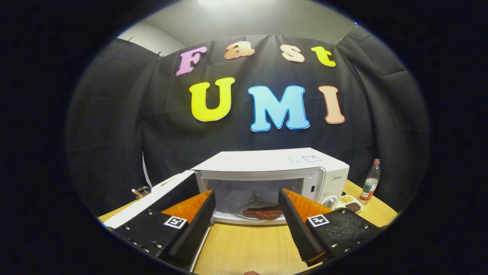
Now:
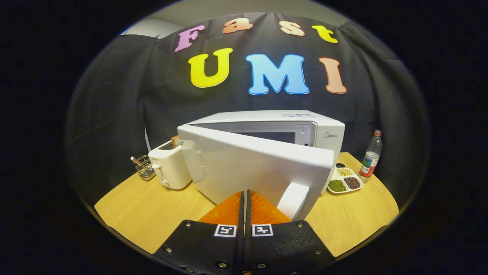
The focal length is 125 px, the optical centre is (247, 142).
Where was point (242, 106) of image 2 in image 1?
[244, 143]
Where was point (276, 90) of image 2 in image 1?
[278, 126]
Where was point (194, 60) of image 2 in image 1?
[195, 89]
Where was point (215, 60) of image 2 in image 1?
[217, 91]
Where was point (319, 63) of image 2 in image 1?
[318, 92]
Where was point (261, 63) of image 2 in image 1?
[263, 96]
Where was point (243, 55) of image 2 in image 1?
[245, 86]
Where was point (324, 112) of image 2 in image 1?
[323, 144]
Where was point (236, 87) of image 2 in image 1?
[238, 122]
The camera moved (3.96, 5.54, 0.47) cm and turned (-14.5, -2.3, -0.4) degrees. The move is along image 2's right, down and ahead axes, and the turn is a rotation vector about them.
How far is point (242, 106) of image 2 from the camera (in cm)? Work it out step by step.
Match in image 1: (244, 143)
Lens distortion: too large to triangulate
Depth ≈ 68.0 cm
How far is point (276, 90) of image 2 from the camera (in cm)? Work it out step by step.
Match in image 1: (278, 126)
Lens distortion: too large to triangulate
Depth ≈ 61.9 cm
